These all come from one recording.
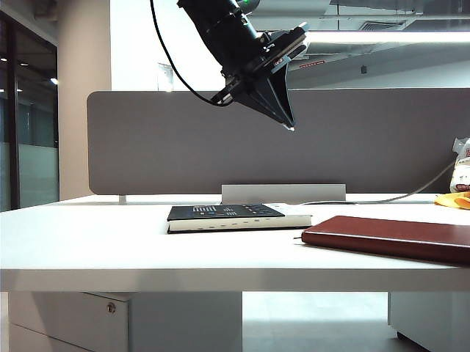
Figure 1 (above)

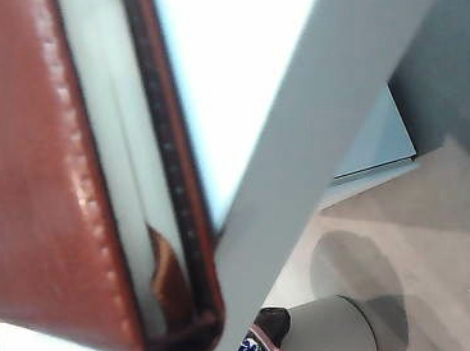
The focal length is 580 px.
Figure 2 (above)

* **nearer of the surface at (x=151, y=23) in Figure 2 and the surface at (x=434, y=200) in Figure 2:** The surface at (x=151, y=23) in Figure 2.
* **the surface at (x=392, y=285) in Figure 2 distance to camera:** 116.5 centimetres.
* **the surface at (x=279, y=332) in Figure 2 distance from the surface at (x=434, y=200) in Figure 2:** 40.2 centimetres.
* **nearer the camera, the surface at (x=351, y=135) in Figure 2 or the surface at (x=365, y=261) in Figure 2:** The surface at (x=351, y=135) in Figure 2.
